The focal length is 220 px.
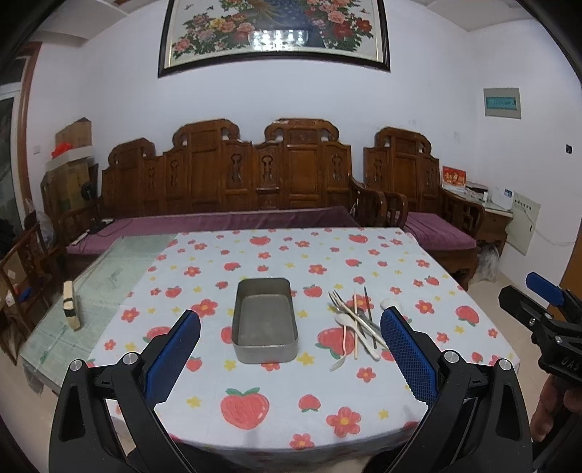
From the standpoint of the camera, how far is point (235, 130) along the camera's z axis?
1.375m

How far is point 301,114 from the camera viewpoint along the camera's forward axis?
53.83 inches

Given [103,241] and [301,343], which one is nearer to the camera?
[301,343]

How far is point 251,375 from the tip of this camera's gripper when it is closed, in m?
0.300

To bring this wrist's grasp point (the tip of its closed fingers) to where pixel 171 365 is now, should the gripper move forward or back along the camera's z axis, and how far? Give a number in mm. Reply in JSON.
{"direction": "back", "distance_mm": 56}

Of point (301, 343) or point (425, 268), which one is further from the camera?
point (425, 268)

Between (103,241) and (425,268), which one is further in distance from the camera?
(103,241)

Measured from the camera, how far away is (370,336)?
429 millimetres

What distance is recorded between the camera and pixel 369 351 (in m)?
0.388

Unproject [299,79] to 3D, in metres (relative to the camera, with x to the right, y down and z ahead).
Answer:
(0.067, -1.192, 1.256)

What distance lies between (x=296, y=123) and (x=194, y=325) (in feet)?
5.121

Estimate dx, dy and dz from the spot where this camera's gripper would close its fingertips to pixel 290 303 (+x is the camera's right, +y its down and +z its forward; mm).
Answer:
(1, 91, 363)

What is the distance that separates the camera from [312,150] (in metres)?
1.445

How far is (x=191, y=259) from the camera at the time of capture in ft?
2.330

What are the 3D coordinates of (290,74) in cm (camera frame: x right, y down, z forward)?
(0.3, -122.4, 124.0)

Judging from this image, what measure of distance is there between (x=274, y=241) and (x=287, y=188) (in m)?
0.766

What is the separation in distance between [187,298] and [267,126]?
1.297 metres

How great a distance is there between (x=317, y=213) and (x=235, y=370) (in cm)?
120.7

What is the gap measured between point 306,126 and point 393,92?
0.776m

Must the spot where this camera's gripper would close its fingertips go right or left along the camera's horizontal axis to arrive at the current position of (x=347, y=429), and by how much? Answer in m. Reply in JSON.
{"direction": "right", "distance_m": 0.087}

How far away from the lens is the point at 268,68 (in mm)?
1213

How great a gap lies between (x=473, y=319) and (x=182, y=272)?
85.9 cm

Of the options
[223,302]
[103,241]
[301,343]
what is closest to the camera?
[301,343]

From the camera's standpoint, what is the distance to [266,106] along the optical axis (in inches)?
52.59

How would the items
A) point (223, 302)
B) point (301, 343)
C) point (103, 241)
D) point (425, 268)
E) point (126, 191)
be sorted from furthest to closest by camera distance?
point (126, 191) > point (103, 241) > point (425, 268) > point (223, 302) > point (301, 343)

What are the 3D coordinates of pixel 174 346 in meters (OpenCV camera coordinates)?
(-0.050, 0.043, 0.080)

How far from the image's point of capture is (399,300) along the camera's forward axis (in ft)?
1.723
